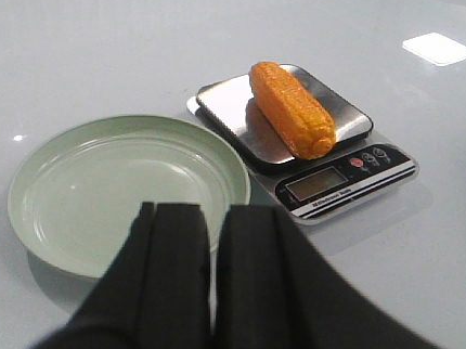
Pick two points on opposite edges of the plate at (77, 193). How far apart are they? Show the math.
Physical size ≈ 19.5 cm
Edge pixels: (10, 219), (243, 164)
Size in pixels = √((243 - 10)² + (219 - 164)²) = 239 px
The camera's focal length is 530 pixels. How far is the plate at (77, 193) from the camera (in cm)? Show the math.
Depth = focal length × physical size / size in pixels = 530 × 19.5 / 239 = 43.2 cm
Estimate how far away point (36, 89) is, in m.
0.611
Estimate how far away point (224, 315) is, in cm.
8.4
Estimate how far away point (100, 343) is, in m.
0.070
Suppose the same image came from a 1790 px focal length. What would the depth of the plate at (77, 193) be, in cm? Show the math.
Depth = focal length × physical size / size in pixels = 1790 × 19.5 / 239 = 146.0 cm
